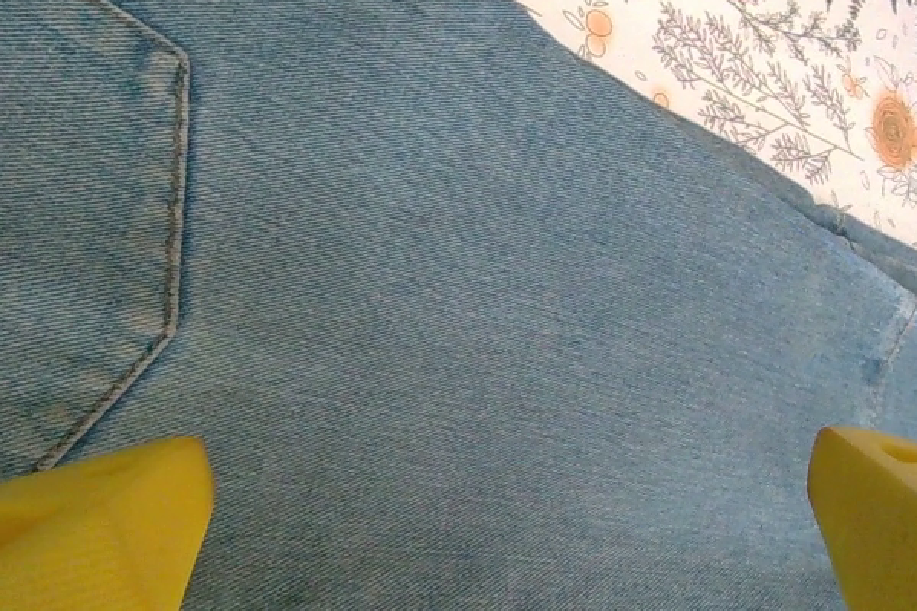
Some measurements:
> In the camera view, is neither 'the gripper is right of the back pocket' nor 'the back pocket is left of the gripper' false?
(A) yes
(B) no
(A) yes
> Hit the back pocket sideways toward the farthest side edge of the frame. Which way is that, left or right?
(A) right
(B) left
(A) right
